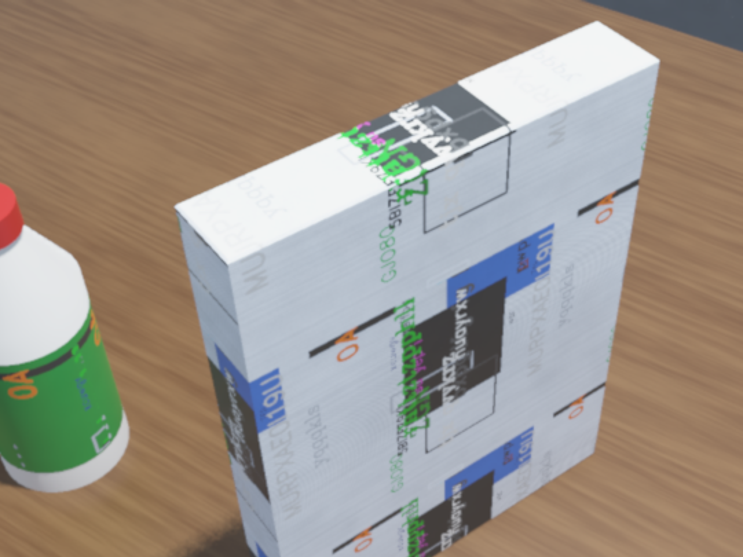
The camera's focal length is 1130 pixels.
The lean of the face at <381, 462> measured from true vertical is 0°.
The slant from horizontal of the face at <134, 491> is 0°.
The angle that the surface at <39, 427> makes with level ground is 90°.
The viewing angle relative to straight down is 46°.
